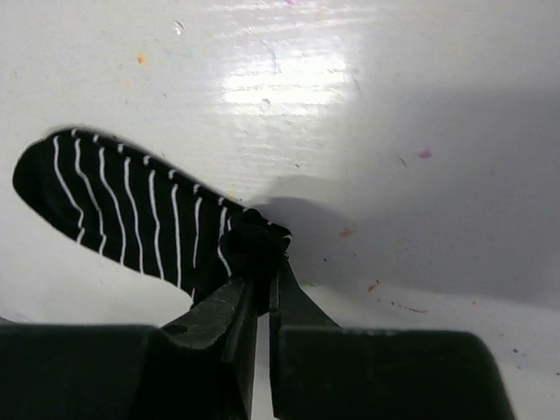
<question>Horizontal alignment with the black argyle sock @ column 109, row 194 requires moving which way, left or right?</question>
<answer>left</answer>
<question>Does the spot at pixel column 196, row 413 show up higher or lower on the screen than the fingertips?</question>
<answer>lower</answer>
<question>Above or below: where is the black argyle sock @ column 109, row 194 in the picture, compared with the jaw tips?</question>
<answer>above</answer>
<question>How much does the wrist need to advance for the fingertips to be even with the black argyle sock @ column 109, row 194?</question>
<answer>~36 mm</answer>
